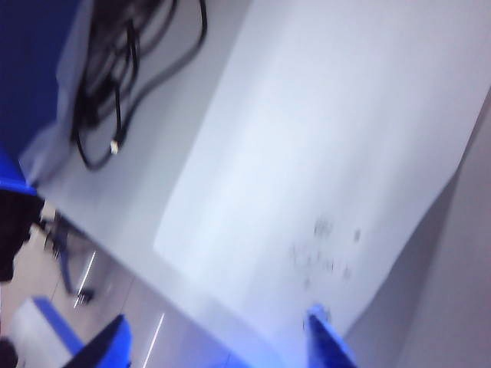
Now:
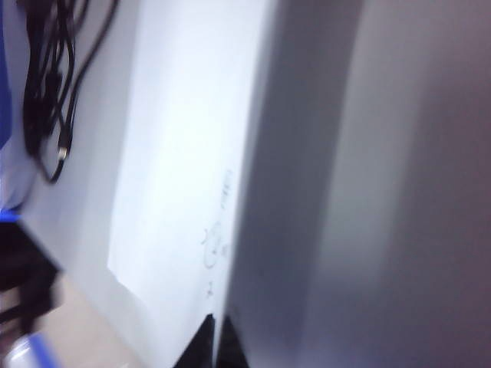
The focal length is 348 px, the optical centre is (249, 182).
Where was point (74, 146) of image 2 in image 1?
[126, 144]
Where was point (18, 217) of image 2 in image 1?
[38, 191]
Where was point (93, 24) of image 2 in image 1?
[168, 54]
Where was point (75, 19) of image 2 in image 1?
[145, 40]
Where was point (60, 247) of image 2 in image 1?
[95, 225]
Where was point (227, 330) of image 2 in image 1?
on the gripper
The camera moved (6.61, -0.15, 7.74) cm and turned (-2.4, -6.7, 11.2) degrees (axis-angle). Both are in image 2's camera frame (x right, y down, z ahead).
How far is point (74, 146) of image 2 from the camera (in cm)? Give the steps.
Match in image 1: (126, 144)
Lens distortion: small
With the camera's turn undone = (126, 144) rotated by (2.4, 6.7, -11.2) degrees = (163, 151)
Shift in x = 163 − 74 = 89 px
Pixels from centre = 163 − 249 = -86 px
Depth = (focal length × move right − pixels from centre × move ahead) ÷ shift = (348 × 6.61 − (-86) × 7.74) ÷ 89 = (2300.28 − (-665.64)) ÷ 89 = 2965.92 ÷ 89 = 33.3 cm
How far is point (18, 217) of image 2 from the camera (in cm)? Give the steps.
Match in image 1: (38, 191)
Lens distortion: small
With the camera's turn undone = (38, 191) rotated by (2.4, 6.7, -11.2) degrees = (94, 211)
Shift in x = 94 − 18 = 76 px
Pixels from centre = 94 − 249 = -155 px
Depth = (focal length × move right − pixels from centre × move ahead) ÷ shift = (348 × 6.61 − (-155) × 7.74) ÷ 76 = (2300.28 − (-1199.7)) ÷ 76 = 3499.98 ÷ 76 = 46.1 cm
